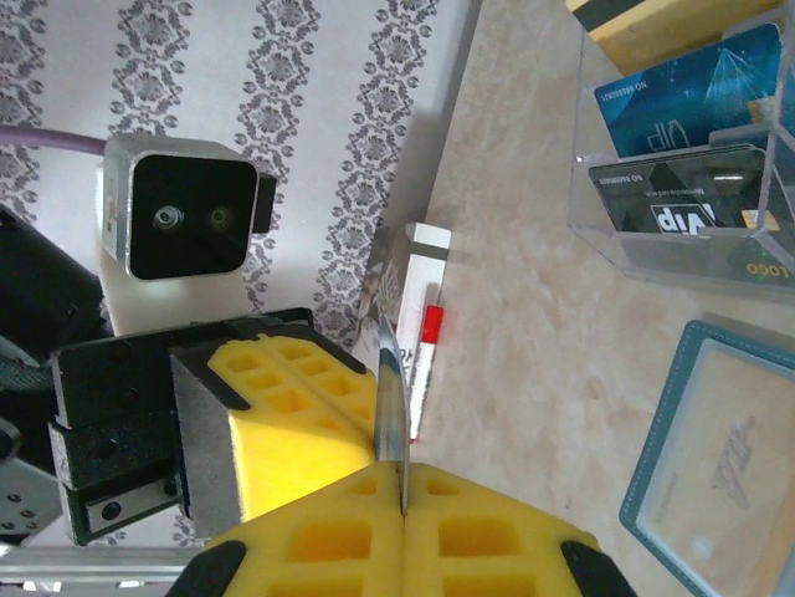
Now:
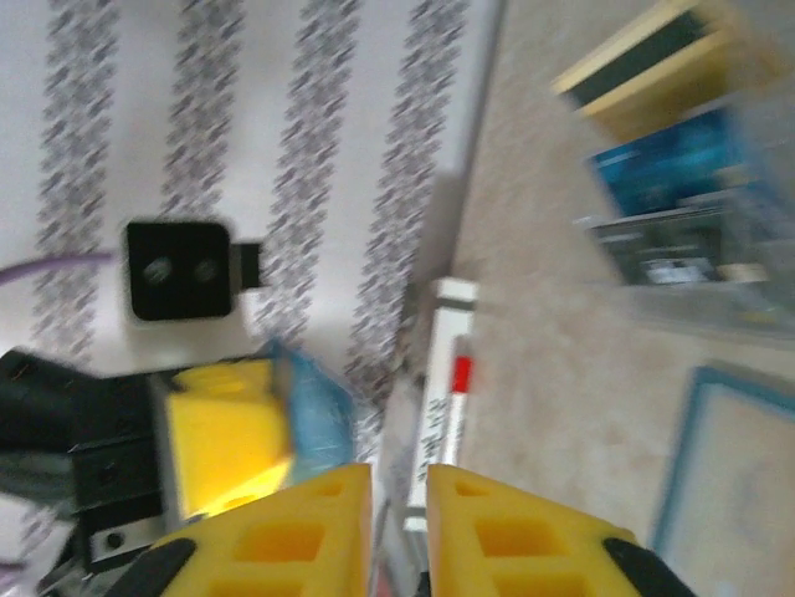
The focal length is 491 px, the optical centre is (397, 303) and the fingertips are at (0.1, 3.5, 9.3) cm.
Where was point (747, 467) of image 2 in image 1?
[736, 423]
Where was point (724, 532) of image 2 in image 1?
[704, 489]
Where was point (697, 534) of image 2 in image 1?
[675, 490]
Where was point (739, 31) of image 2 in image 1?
out of view
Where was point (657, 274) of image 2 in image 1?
[660, 220]
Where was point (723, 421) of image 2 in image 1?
[714, 377]
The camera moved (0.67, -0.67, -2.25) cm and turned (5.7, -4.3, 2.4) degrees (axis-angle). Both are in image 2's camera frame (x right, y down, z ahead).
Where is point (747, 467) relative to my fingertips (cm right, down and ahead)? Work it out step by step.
Same point in image 1: (736, 423)
Lens distortion: small
Without the rotation = (736, 423) rotated by (-5.7, 4.3, -2.4) degrees = (811, 468)
Disparity in x = 811 - 747 = 64 px
Pixels from centre = 811 - 397 = 414 px
Depth = (focal length * move right - pixels from centre * move ahead) / disparity = (491 * 0.67 - 414 * (-2.25)) / 64 = (328.97 - (-931.5)) / 64 = 1260.47 / 64 = 19.7 cm
Right of the camera ≈ 14.2 cm
Down from the camera ≈ 6.6 cm
Offset = (right, down, depth) - fingertips = (14.2, 6.6, 19.7) - (0.1, 3.5, 9.3) = (14.1, 3.1, 10.4) cm
Between the fingers? no
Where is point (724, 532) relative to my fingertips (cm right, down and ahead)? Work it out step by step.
Same point in image 1: (704, 489)
Lens distortion: small
Without the rotation = (704, 489) rotated by (-5.7, 4.3, -2.4) degrees = (783, 544)
Disparity in x = 783 - 724 = 59 px
Pixels from centre = 783 - 397 = 386 px
Depth = (focal length * move right - pixels from centre * move ahead) / disparity = (491 * 0.67 - 386 * (-2.25)) / 59 = (328.97 - (-868.5)) / 59 = 1197.47 / 59 = 20.3 cm
Right of the camera ≈ 13.7 cm
Down from the camera ≈ 9.6 cm
Offset = (right, down, depth) - fingertips = (13.7, 9.6, 20.3) - (0.1, 3.5, 9.3) = (13.6, 6.1, 11.0) cm
Between the fingers? no
